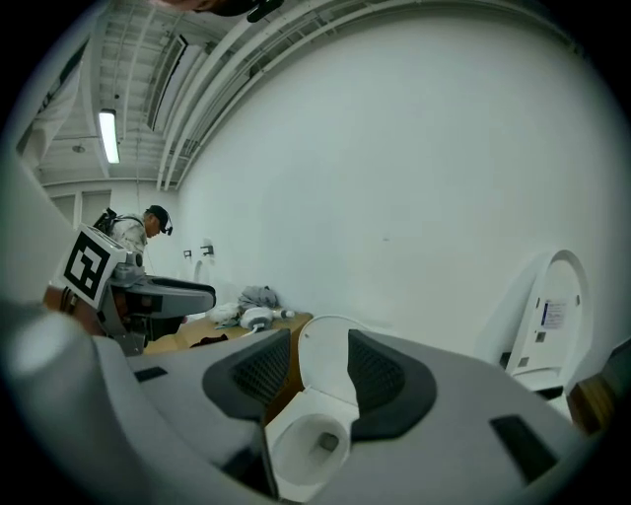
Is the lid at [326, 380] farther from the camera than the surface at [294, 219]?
No
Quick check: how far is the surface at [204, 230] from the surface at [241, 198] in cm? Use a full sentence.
The distance of the surface at [204, 230] from the surface at [241, 198] is about 96.2 cm.
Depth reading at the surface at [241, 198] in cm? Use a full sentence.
From the viewpoint of this photo, the surface at [241, 198] is 105.7 cm away.
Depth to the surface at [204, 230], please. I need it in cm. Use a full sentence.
The estimated depth of the surface at [204, 230] from the camera is 157.8 cm.
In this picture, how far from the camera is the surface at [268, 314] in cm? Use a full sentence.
In camera coordinates, the surface at [268, 314] has a depth of 73.2 cm.
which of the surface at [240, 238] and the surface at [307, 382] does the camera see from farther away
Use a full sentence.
Comparing how far the surface at [240, 238] and the surface at [307, 382] are from the camera, the farther is the surface at [240, 238].
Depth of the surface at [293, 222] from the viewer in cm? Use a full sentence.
The camera's distance to the surface at [293, 222] comes out to 79.7 cm.
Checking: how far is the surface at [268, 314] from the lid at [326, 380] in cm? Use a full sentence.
The direct distance between the surface at [268, 314] and the lid at [326, 380] works out to 42.5 cm.
